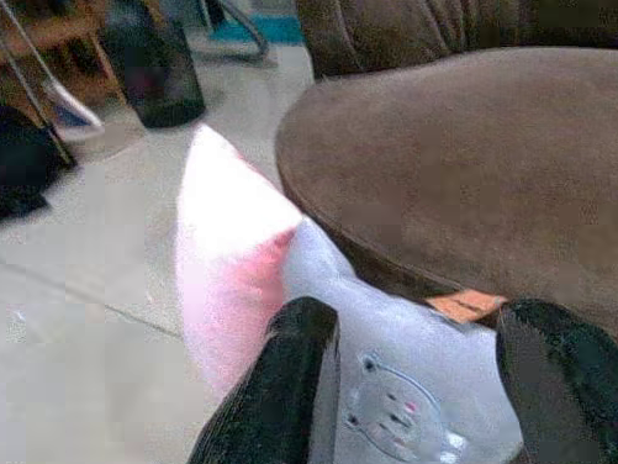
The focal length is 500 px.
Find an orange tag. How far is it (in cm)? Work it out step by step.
Location: (465, 306)
Edges: (440, 312), (504, 297)
Span in pixels = sqrt((504 - 440)^2 + (312 - 297)^2) = 66 px
Actual span ≈ 5.0 cm
Depth = focal length * actual span / span in pixels = 500 * 5.0 / 66 = 37.9 cm
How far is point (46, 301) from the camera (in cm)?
94.1
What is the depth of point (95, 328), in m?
0.88
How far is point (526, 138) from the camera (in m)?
0.45
